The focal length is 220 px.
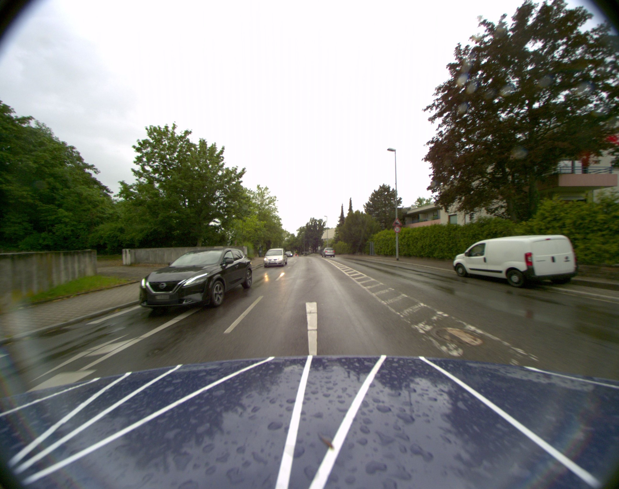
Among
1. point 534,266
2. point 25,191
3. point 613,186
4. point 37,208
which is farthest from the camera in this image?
point 37,208

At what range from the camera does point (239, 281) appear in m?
7.52

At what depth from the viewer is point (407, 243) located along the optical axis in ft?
70.2

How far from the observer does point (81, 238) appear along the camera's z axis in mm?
22698

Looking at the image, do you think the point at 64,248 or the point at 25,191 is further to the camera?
the point at 64,248

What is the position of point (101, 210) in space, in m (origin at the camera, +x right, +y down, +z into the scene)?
(-23.54, -4.04, 24.48)

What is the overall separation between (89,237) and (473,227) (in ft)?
115

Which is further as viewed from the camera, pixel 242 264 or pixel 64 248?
pixel 64 248

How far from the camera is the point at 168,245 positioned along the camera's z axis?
80.0 feet

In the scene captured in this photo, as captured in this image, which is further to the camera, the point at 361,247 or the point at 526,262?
the point at 361,247

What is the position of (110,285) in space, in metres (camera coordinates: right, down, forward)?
(-8.02, 1.56, 8.72)

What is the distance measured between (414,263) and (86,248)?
3246 centimetres

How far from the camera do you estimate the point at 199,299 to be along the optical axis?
5.24m

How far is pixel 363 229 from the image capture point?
120ft

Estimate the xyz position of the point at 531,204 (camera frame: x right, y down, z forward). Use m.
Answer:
(13.39, -2.54, 13.18)

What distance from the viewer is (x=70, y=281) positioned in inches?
326

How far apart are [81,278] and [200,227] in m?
13.0

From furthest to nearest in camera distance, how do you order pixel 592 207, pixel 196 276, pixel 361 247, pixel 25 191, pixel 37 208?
pixel 361 247 > pixel 37 208 > pixel 25 191 > pixel 592 207 > pixel 196 276

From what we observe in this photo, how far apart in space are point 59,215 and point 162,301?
92.2 feet

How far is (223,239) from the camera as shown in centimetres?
2638

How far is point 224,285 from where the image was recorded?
6346 mm

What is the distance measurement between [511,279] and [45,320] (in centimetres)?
1360

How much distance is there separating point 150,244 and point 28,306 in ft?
66.5
